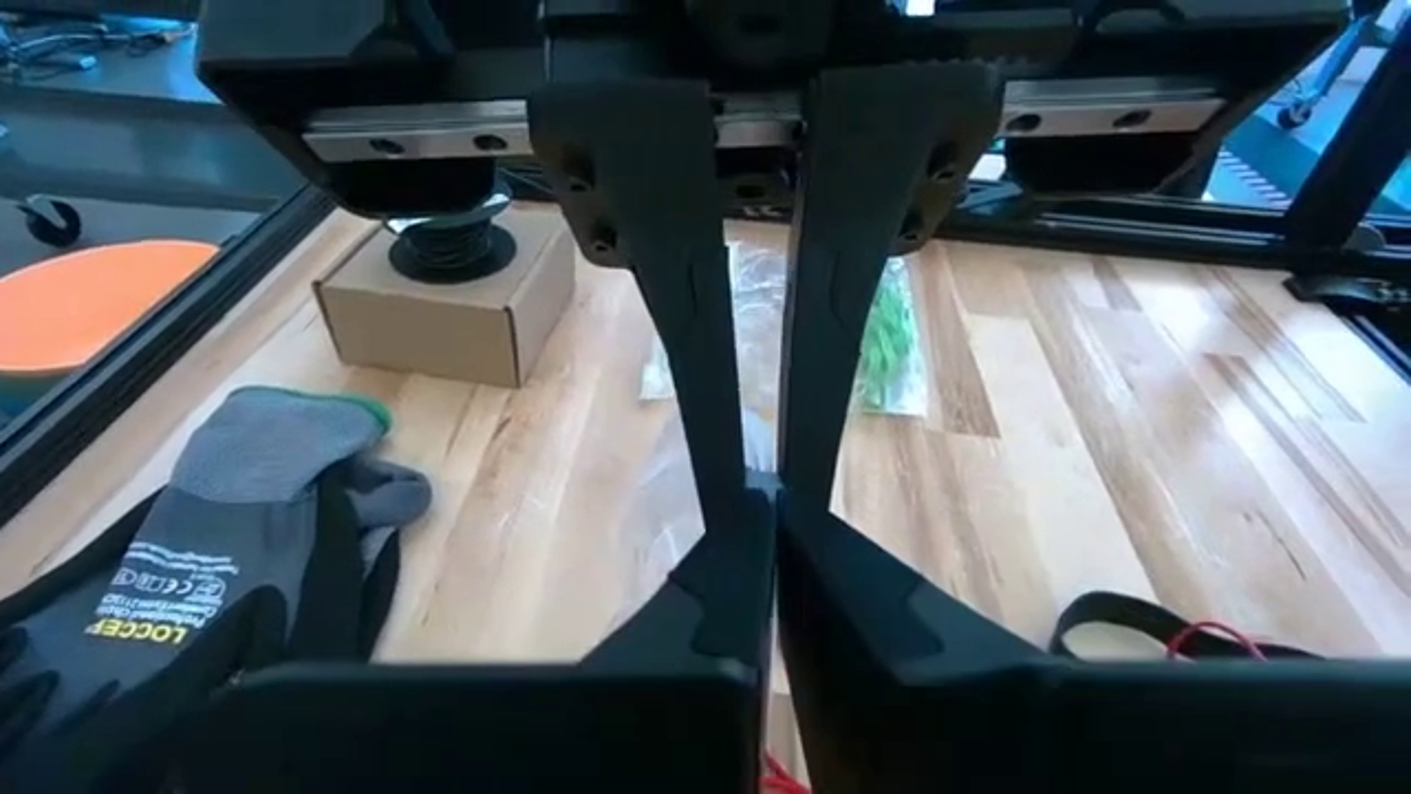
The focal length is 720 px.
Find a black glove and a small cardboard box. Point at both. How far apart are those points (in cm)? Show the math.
Black glove: at (221, 554), depth ≈ 28.0 cm
Small cardboard box: at (444, 298), depth ≈ 35.8 cm
Difference across the image ≈ 12.7 cm
Depth difference = 35.8 − 28.0 = 7.8 cm
Straight-line distance = √(difference across the image² + depth difference²) = √(12.7² + 7.8²) = 14.9 cm
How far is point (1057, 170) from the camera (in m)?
0.15
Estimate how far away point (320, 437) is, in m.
0.32
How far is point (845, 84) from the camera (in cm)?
11.3
